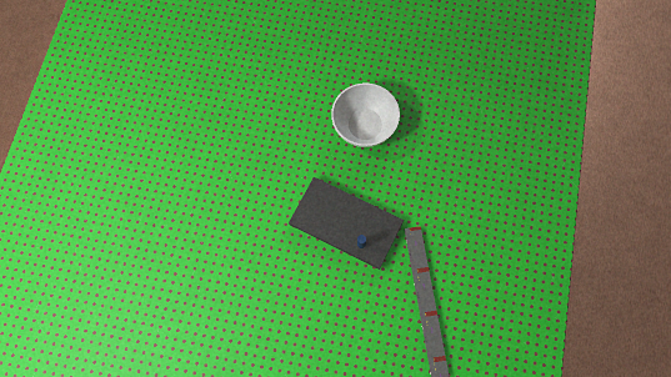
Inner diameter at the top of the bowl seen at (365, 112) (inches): 4 inches
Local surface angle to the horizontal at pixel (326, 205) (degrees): 0°
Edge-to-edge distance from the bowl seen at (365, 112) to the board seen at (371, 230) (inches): 3 inches
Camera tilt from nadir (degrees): 18°
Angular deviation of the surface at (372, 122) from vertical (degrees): 90°
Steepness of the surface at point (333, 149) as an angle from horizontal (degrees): 0°
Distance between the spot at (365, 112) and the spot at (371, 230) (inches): 8 inches
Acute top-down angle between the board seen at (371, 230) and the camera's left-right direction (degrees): 27°
